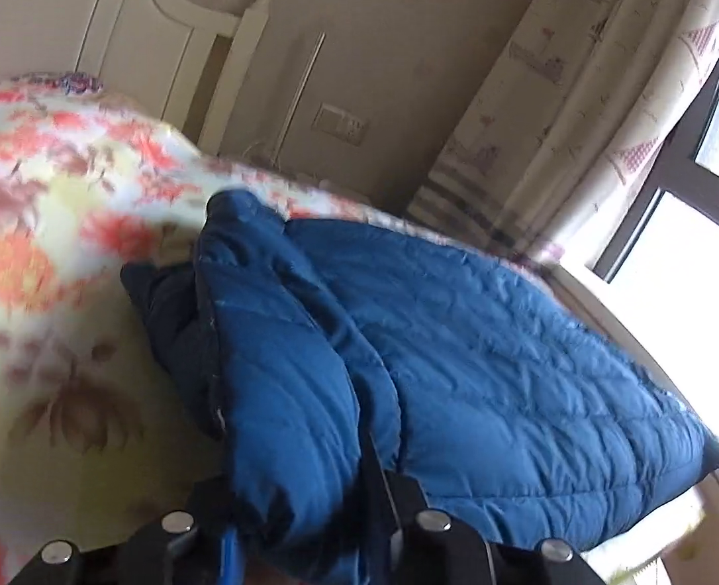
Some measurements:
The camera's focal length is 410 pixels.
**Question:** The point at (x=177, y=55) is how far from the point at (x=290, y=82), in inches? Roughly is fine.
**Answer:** 14 in

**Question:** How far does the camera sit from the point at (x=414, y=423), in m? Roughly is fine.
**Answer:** 0.15 m.

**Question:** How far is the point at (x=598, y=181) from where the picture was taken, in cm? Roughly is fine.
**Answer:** It's 73 cm away.

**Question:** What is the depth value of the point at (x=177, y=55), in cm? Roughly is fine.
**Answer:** That's 97 cm.

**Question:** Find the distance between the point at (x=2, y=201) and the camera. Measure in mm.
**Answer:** I'd say 196 mm.

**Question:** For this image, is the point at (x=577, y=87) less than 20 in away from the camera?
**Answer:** No.

